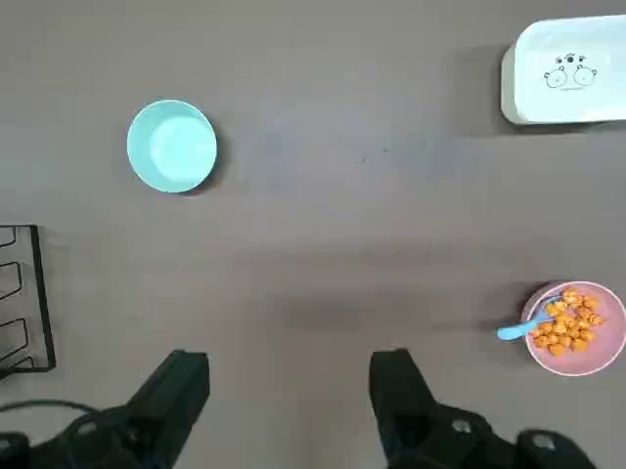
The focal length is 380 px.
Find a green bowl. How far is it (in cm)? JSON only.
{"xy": [172, 146], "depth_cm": 53.5}
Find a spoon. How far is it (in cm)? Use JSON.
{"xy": [520, 329], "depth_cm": 49.5}
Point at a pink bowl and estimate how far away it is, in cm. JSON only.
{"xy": [607, 345], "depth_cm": 51.8}
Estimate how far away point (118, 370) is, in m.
0.586
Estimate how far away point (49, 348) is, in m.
0.582
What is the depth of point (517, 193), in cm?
53.7
